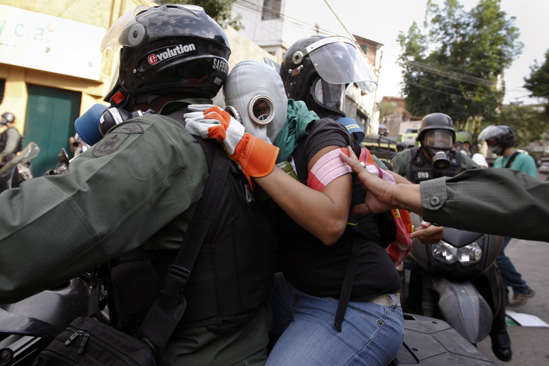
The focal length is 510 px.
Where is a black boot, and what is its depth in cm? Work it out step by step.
Pixel: (501, 345)
Edges: (497, 330), (506, 361)
Size in the image = √((506 − 497)² + (361 − 330)²) = 32 px
True size ≈ 15.2 cm
Distance from the camera = focal length × true size ÷ size in the image = 510 × 15.2 ÷ 32 = 242.2 cm
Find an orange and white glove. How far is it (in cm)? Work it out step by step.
Pixel: (232, 139)
Edges: (189, 107), (272, 169)
Size in the image = √((272 − 189)² + (169 − 107)²) = 104 px
True size ≈ 24.0 cm
Distance from the camera = focal length × true size ÷ size in the image = 510 × 24.0 ÷ 104 = 117.7 cm
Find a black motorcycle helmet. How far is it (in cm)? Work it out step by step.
Pixel: (167, 53)
Edges: (101, 51), (230, 50)
Size in the image = √((230 − 101)² + (51 − 50)²) = 129 px
True size ≈ 33.0 cm
Distance from the camera = focal length × true size ÷ size in the image = 510 × 33.0 ÷ 129 = 130.5 cm
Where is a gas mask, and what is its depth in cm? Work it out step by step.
Pixel: (256, 99)
Edges: (240, 61), (274, 142)
Size in the image = √((274 − 240)² + (142 − 61)²) = 88 px
True size ≈ 22.9 cm
Distance from the camera = focal length × true size ÷ size in the image = 510 × 22.9 ÷ 88 = 132.7 cm
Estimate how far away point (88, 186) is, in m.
0.937
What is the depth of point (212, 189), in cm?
112.0
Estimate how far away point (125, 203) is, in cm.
97.3
